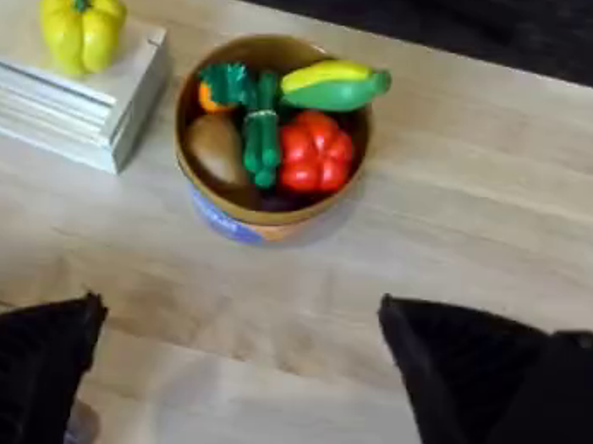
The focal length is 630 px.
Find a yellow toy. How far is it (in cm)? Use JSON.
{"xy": [81, 11], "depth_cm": 42.5}
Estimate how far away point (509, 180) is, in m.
0.535
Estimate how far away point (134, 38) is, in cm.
48.8
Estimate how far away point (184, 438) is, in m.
0.457
